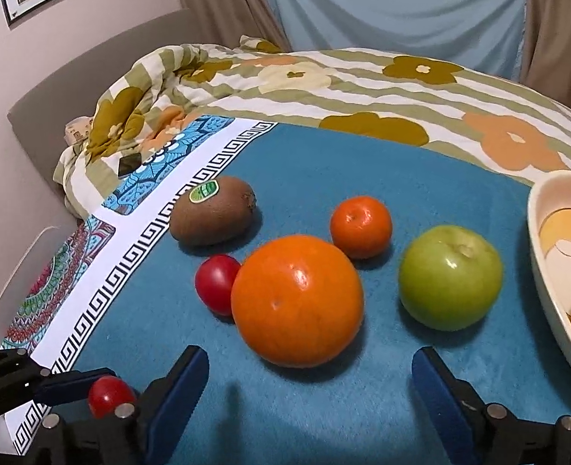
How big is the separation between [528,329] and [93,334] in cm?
29.3

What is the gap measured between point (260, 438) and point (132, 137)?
96.5 cm

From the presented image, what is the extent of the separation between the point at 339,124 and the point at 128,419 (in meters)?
0.687

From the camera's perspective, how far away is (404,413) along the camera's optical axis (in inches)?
4.21

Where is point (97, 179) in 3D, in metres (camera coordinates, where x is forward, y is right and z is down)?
(0.721, -0.558, -0.177)

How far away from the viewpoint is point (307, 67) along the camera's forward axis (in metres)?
0.931

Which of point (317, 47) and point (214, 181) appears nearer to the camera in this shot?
point (214, 181)

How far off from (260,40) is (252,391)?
1705 mm

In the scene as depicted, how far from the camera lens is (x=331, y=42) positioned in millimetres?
1284

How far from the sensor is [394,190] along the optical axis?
0.681ft

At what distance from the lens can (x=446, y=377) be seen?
7.6 cm

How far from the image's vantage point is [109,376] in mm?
129

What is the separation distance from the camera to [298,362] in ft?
0.368

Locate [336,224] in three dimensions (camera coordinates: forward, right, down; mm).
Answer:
(161, 29, -5)

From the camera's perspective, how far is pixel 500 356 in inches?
4.34

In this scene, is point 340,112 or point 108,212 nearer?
point 108,212

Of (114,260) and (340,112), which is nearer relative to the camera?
(114,260)

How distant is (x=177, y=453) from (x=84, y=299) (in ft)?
0.512

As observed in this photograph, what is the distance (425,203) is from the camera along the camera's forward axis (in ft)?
0.633

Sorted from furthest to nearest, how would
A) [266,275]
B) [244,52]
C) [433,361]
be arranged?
[244,52], [266,275], [433,361]

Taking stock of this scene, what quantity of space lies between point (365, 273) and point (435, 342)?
57 mm

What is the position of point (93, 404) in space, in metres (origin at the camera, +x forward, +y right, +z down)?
(0.113, -0.110, 0.088)

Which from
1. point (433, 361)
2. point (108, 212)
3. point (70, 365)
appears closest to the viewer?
point (433, 361)
